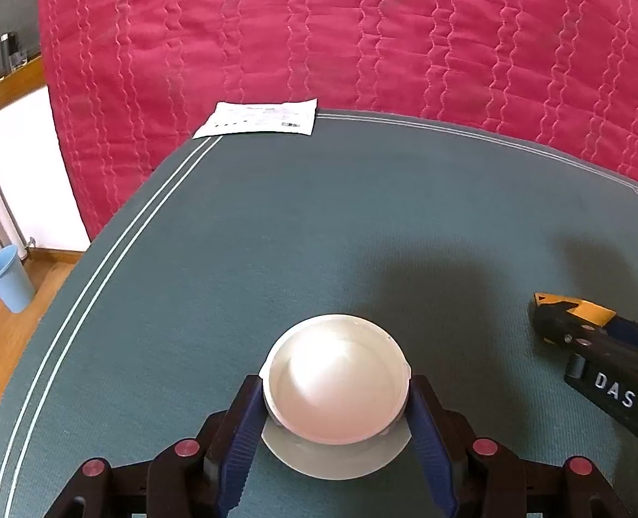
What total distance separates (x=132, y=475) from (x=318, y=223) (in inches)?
8.16

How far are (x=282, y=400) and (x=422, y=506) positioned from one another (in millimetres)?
79

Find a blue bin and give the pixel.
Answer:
[8, 280]

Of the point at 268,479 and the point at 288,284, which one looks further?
the point at 288,284

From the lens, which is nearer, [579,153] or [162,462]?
[162,462]

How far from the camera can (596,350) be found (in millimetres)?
96

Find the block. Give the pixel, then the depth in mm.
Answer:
(585, 309), 145 mm

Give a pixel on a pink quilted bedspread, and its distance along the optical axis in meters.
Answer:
(391,19), 0.379 meters

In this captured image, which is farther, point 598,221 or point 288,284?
point 598,221

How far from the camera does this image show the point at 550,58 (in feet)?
1.17

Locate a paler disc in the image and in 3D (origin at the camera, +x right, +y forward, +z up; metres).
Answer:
(337, 465), at (0.006, 0.099, -0.069)

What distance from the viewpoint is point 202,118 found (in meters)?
0.50

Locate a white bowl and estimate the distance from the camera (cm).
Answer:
(337, 375), 11.0 cm

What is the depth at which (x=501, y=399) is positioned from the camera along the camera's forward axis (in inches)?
5.69

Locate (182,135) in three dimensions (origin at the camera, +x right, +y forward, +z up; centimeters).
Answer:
(-23.3, 51.8, 21.5)

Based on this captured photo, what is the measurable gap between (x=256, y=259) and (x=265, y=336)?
6.2 centimetres

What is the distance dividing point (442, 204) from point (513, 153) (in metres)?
0.20

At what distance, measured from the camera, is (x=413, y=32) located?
1.265 feet

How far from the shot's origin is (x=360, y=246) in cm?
23.1

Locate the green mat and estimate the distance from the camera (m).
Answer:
(282, 237), 0.238 m

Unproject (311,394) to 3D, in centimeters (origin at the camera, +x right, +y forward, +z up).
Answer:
(-0.3, 10.5, -4.5)

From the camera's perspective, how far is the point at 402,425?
0.10m

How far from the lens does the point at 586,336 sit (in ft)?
0.37
